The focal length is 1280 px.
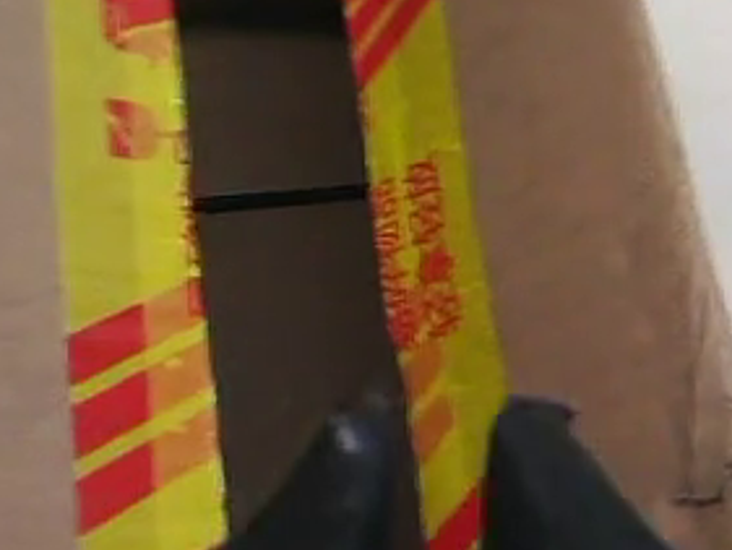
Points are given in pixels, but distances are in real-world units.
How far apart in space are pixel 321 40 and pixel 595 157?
0.254 meters

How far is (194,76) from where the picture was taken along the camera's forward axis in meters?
0.504

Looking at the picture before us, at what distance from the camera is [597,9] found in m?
0.292

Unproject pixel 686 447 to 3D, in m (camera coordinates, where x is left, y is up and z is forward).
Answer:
(-0.063, -0.034, 0.255)

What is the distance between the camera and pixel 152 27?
28.2 cm

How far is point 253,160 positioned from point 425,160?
0.178 meters

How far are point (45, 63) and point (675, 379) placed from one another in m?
0.143

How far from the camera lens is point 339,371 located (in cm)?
46.3

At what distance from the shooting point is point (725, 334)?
0.841 feet

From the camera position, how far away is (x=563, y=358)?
28.1 centimetres

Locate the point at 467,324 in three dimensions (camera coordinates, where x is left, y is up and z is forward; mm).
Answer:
(-24, -12, 303)

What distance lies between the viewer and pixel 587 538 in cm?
9.0

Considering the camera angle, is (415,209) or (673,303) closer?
(673,303)

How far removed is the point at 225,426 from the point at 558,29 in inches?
8.14

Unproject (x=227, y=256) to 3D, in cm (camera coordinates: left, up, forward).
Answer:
(5.1, 0.7, 47.5)

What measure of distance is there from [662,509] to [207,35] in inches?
12.48

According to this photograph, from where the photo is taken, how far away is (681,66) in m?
0.542

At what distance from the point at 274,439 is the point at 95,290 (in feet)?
0.681

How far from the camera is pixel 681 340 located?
0.260m
